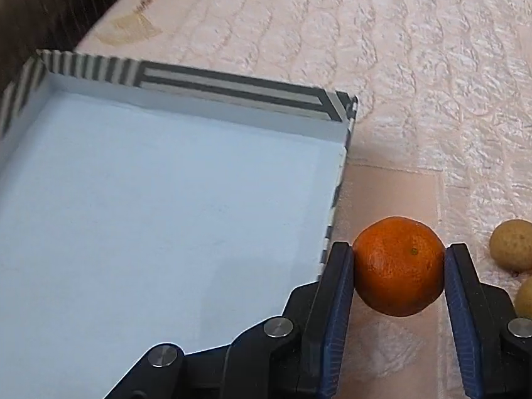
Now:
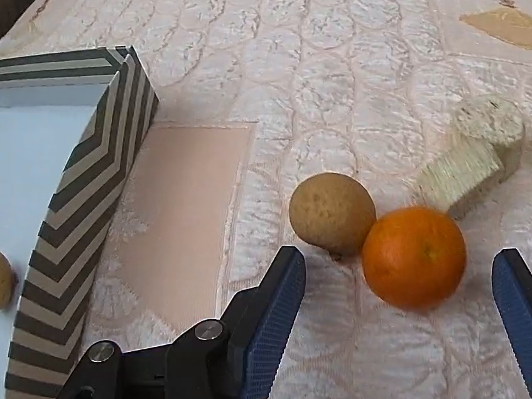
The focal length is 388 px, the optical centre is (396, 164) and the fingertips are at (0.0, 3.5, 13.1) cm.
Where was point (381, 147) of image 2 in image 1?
[528, 199]
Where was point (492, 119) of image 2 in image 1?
out of view
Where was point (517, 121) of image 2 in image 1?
out of view
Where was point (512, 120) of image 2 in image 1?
out of view
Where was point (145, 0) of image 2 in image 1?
[286, 26]
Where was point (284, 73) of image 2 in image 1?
[450, 131]
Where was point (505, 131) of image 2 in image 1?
out of view
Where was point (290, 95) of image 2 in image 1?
[460, 152]
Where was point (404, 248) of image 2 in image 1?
out of view
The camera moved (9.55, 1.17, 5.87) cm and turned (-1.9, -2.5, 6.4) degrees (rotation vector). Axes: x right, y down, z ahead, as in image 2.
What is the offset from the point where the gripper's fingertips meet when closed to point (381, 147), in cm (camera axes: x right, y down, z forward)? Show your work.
In image 1: (528, 199)
Lens distortion: small
Corrected for the turn = (528, 199) rotated by (1.9, 2.5, -6.4) degrees = (549, 170)
Disparity in x = 549 - 381 = 168 px
Pixels from centre = 549 - 396 = 153 px
Depth = (focal length * move right - pixels from centre * move ahead) / disparity = (388 * 9.55 - 153 * 5.87) / 168 = (3705.4 - 898.11) / 168 = 2807.29 / 168 = 16.7 cm
Right of the camera = (x - centre x) * depth / focal length = (381 - 396) * 16.7 / 388 = -0.6 cm
Down from the camera = (y - centre y) * depth / focal length = (147 - 164) * 16.7 / 388 = -0.7 cm
From the fingertips = (right, down, depth) - fingertips = (-0.6, -0.7, 16.7) - (0.0, 3.5, 13.1) = (-0.6, -4.2, 3.6) cm
Would closing now pinch that exact spot? no
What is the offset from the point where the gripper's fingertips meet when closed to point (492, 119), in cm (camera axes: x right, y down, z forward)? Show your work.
In image 1: out of view, so can't triangulate
Estimated depth ≈ 14.8 cm
Right of the camera = (x - centre x) * depth / focal length = (492 - 396) * 14.8 / 388 = 3.7 cm
Down from the camera = (y - centre y) * depth / focal length = (119 - 164) * 14.8 / 388 = -1.7 cm
From the fingertips = (right, down, depth) - fingertips = (3.7, -1.7, 14.8) - (0.0, 3.5, 13.1) = (3.7, -5.2, 1.7) cm
Would closing now pinch that exact spot? no
